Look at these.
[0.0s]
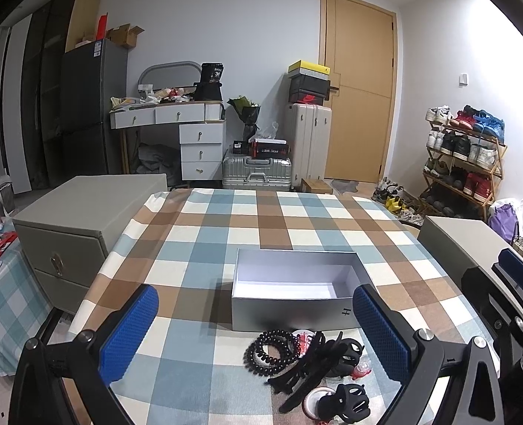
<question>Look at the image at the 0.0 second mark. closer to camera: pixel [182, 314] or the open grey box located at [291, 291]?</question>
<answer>pixel [182, 314]</answer>
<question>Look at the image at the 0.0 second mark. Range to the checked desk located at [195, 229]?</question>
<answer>about 47.9 cm</answer>
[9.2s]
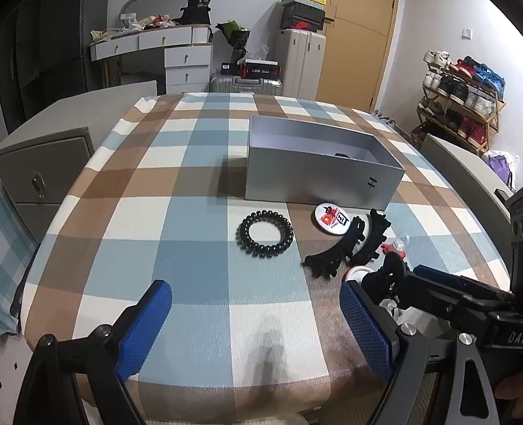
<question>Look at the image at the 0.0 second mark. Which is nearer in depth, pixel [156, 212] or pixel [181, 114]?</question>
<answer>pixel [156, 212]</answer>
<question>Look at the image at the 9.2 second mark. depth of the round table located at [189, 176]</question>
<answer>about 26.9 cm</answer>
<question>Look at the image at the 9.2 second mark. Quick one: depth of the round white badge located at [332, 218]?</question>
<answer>about 23.3 cm</answer>
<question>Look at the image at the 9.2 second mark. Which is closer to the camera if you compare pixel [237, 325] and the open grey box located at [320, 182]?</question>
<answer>pixel [237, 325]</answer>
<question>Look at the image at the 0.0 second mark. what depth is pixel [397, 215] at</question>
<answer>about 142.3 cm</answer>
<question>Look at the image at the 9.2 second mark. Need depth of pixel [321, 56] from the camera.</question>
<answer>about 137.4 cm</answer>
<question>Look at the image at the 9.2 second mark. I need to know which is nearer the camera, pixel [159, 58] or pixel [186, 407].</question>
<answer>pixel [186, 407]</answer>
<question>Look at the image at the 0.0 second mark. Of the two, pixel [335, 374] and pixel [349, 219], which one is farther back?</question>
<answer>pixel [349, 219]</answer>
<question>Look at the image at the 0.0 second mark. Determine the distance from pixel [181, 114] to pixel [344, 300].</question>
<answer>about 168.0 cm</answer>
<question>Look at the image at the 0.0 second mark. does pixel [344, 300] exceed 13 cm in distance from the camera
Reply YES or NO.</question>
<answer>YES</answer>
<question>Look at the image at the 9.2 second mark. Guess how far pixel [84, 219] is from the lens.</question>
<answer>about 19.6 cm</answer>
